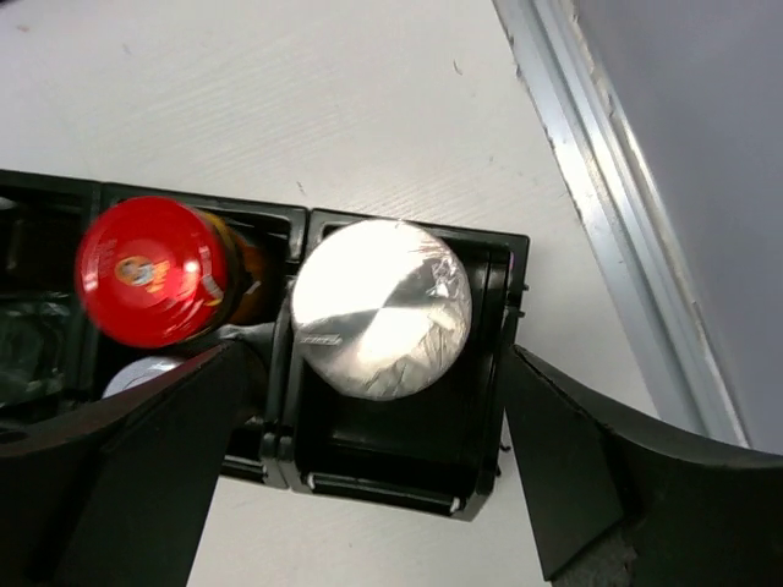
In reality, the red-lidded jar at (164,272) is 8.4 cm wide.
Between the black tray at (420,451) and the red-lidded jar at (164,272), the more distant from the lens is the black tray.
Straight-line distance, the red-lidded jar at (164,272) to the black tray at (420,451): 21.3 cm.
